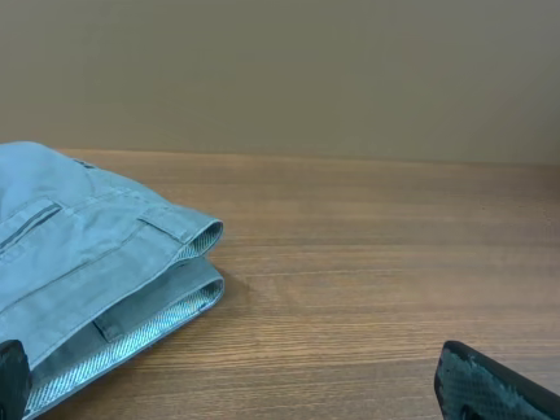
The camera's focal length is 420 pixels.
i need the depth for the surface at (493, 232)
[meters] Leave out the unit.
0.540
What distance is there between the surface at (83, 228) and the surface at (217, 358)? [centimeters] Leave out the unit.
13.9
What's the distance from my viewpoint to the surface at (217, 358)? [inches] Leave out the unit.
12.2
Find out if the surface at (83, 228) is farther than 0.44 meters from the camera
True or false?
false
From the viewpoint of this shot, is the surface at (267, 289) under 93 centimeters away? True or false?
true
